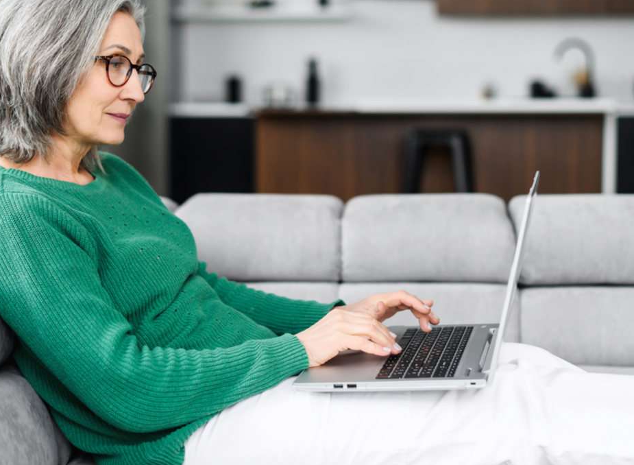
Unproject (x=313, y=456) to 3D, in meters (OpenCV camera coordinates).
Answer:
(-0.01, 0.35, 1.12)

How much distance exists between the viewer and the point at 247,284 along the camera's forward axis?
6.10 feet

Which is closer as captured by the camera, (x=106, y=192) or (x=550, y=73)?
(x=106, y=192)

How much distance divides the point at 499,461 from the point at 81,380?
0.63 metres

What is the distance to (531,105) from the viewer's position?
15.6ft

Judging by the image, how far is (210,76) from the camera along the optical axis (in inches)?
237

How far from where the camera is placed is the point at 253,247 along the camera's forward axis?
1.84 meters

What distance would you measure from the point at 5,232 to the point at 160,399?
33 centimetres

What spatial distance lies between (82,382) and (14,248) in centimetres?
21

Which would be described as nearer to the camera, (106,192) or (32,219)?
(32,219)

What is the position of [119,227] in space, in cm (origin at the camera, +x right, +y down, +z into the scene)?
(-35, -1, 125)

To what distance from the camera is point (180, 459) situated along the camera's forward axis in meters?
1.12

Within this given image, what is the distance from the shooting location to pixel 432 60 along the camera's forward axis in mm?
5861

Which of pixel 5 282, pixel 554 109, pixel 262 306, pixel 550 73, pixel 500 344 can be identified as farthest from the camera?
pixel 550 73

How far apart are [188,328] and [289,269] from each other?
24.9 inches

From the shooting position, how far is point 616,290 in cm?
179

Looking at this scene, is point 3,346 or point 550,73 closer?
point 3,346

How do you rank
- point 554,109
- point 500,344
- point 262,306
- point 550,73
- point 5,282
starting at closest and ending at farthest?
point 5,282 < point 500,344 < point 262,306 < point 554,109 < point 550,73

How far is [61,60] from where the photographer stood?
114 centimetres

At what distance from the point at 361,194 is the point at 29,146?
4137 millimetres

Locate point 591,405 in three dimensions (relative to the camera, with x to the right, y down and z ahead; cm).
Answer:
(41, 26, 106)

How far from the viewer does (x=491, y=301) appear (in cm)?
179

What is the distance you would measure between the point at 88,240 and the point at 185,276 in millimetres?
236
